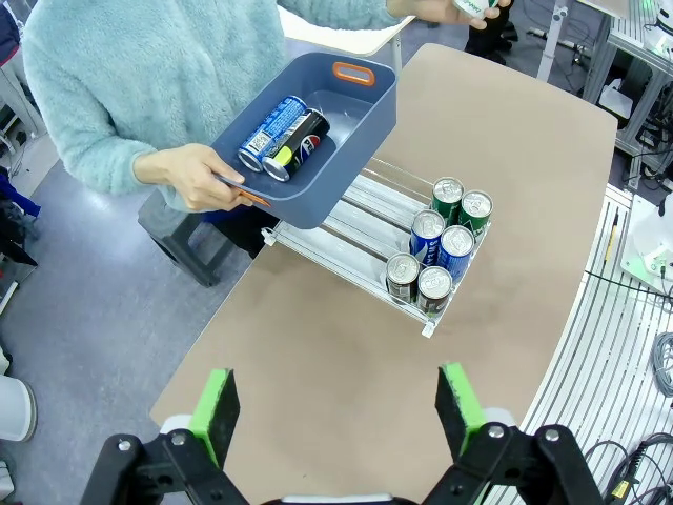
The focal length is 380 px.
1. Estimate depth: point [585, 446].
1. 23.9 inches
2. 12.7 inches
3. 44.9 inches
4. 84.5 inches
1.
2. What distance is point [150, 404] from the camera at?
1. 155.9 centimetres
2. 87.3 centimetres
1.
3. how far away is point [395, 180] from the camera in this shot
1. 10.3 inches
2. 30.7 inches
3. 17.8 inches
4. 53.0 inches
2.
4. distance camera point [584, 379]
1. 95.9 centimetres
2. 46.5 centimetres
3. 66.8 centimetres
3.
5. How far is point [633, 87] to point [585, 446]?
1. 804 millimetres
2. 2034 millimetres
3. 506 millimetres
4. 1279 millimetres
2.
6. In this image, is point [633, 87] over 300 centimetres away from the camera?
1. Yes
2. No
2.
